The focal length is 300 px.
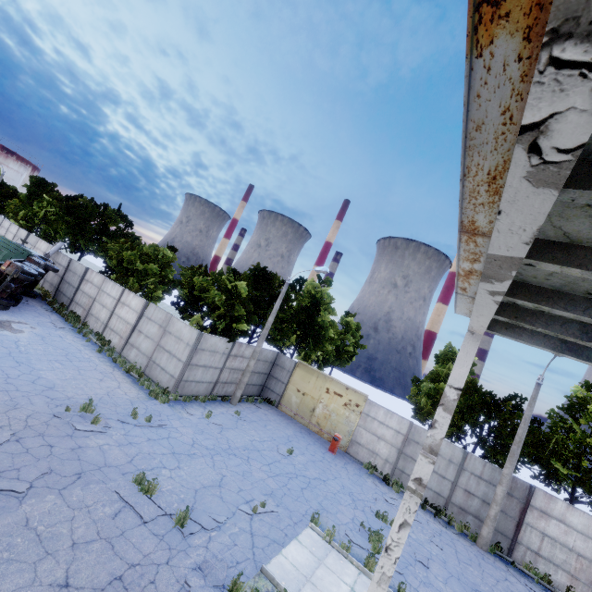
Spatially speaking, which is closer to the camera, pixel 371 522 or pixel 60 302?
pixel 371 522

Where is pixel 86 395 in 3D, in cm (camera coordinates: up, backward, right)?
(-414, -1234, -873)

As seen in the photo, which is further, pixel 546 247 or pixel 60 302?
pixel 60 302

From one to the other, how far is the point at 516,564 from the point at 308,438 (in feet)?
37.4

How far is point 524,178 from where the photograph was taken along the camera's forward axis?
190cm

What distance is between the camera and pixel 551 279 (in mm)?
4141

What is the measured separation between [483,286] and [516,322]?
217 centimetres

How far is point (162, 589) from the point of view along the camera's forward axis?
20.4ft

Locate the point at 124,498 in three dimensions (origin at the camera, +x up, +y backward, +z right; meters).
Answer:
(-5.48, -8.02, -4.65)

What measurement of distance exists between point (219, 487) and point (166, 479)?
187 centimetres

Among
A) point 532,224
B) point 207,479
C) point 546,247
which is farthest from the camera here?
point 207,479

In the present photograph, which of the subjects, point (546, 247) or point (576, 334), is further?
point (576, 334)

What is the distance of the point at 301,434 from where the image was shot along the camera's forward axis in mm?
19000

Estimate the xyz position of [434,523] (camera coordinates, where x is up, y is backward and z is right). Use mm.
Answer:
(-11400, -14859, 6942)

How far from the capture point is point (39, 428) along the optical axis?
9242 mm

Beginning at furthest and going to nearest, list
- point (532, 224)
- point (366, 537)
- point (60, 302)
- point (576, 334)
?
point (60, 302) → point (366, 537) → point (576, 334) → point (532, 224)

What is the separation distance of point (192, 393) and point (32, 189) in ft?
136

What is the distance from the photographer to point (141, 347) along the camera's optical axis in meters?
18.2

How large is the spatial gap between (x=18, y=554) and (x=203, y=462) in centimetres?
606

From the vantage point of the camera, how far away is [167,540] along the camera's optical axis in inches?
291

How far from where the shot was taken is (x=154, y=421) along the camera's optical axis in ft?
41.5

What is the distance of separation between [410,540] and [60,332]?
70.4 ft

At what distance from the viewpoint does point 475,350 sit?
20.6 ft
